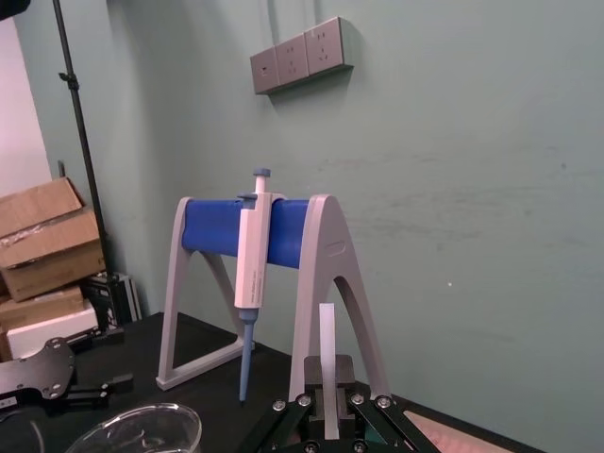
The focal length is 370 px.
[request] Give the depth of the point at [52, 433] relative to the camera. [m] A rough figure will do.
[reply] 0.48 meters
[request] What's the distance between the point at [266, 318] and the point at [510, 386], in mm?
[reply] 624 millimeters
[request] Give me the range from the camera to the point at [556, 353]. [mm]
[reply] 588 millimeters
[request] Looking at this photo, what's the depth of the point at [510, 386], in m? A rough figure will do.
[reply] 0.65 meters
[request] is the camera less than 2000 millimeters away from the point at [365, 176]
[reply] Yes
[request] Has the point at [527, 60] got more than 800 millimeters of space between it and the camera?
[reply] No
